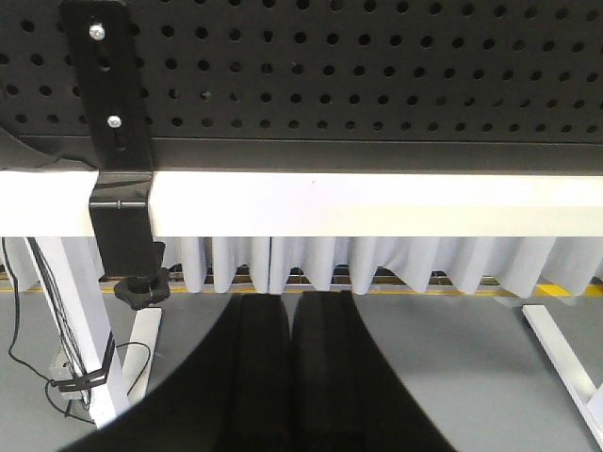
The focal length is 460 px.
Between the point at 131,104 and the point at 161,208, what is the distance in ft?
0.19

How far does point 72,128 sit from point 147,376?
974mm

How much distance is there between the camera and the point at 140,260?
0.872ft

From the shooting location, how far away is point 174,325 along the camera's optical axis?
123.3 centimetres

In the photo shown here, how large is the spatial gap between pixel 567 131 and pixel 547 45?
60mm

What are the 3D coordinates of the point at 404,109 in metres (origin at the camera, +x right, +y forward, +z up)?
(0.063, 0.259, 0.053)

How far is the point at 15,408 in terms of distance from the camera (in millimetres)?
1019

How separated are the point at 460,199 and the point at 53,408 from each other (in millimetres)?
1076

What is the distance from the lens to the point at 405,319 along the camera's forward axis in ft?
4.27

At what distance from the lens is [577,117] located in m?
0.27

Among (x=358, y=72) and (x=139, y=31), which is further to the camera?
(x=358, y=72)

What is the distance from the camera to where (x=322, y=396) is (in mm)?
74

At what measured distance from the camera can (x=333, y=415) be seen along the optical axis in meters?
0.07

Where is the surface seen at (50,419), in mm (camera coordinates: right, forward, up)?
(-519, 1005, -462)

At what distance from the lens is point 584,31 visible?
0.24 m

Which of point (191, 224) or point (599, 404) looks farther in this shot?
point (599, 404)

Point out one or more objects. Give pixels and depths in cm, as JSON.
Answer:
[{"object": "black clamp bracket", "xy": [118, 141], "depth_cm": 25.0}]

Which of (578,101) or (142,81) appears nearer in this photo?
(142,81)
